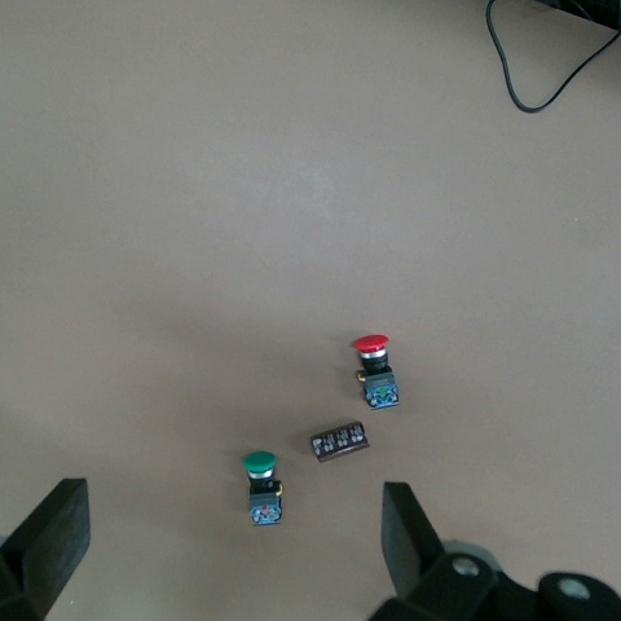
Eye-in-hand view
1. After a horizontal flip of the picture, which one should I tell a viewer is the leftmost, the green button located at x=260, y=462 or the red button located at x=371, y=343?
the red button
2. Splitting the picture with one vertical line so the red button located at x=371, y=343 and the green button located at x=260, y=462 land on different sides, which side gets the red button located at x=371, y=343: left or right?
right
